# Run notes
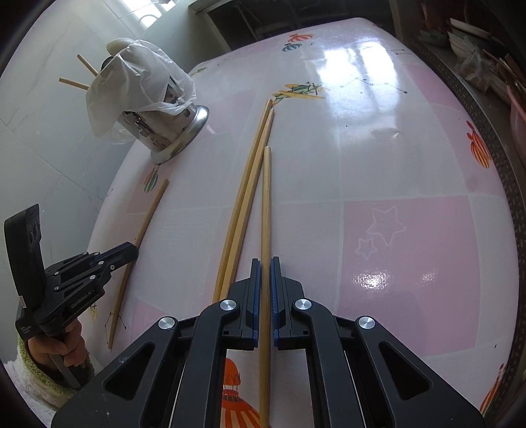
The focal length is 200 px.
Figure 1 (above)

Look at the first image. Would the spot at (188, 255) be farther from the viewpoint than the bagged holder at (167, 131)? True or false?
False.
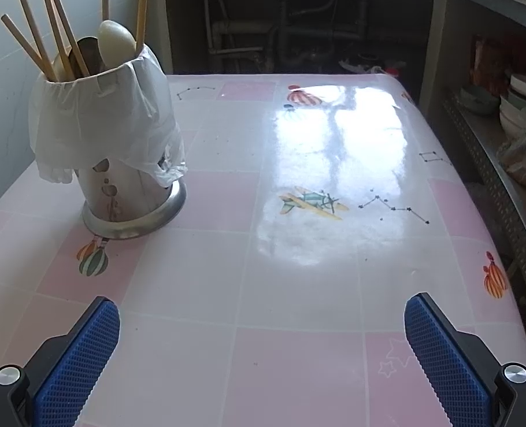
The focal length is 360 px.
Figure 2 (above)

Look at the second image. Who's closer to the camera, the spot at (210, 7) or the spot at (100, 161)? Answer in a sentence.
Of the spot at (210, 7) and the spot at (100, 161), the shallower in depth is the spot at (100, 161).
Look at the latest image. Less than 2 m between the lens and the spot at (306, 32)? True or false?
True.
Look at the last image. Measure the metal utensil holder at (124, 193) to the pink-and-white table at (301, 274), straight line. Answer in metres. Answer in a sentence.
The real-world distance between the metal utensil holder at (124, 193) and the pink-and-white table at (301, 274) is approximately 0.18 m.
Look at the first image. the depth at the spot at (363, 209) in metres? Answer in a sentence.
Measured from the camera, the spot at (363, 209) is 0.12 m away.
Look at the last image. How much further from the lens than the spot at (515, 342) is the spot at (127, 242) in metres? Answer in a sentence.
Subtracting the depth of the spot at (515, 342) from that of the spot at (127, 242) gives 0.11 m.
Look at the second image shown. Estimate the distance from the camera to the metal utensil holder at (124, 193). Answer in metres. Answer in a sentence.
The distance between the camera and the metal utensil holder at (124, 193) comes out to 0.31 m.
